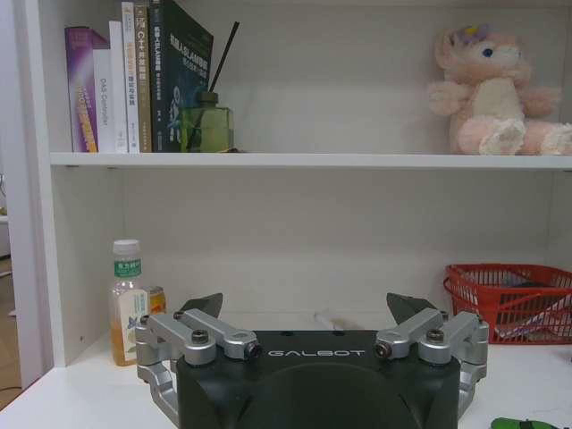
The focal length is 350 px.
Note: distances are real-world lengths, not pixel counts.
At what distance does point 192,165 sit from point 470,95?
0.529m

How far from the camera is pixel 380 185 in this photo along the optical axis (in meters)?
0.776

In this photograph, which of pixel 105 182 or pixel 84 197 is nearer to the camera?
pixel 84 197

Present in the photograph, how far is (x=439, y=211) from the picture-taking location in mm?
785

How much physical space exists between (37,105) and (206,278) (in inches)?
17.77

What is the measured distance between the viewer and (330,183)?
2.541ft

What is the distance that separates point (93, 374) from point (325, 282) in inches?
18.75

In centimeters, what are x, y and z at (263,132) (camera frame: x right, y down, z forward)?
(-5.1, -18.7, 76.0)

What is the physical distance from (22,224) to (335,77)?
761 mm

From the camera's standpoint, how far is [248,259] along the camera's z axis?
2.599ft

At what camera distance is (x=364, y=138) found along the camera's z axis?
76.4 centimetres

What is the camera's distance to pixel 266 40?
2.416ft

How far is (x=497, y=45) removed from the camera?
0.649m

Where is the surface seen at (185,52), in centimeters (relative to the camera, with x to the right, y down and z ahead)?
(-18.4, -30.3, 63.5)

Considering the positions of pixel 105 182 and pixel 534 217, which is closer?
pixel 105 182

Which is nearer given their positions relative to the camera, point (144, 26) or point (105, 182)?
point (144, 26)

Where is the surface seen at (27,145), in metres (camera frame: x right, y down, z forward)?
(-0.567, -0.162, 0.764)

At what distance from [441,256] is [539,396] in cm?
34.2

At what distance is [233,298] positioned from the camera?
31.55 inches

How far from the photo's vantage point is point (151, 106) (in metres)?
0.570

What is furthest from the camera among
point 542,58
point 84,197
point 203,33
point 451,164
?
point 542,58

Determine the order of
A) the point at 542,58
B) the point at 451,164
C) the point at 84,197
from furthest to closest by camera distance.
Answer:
the point at 542,58
the point at 84,197
the point at 451,164

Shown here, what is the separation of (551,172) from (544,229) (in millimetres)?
129
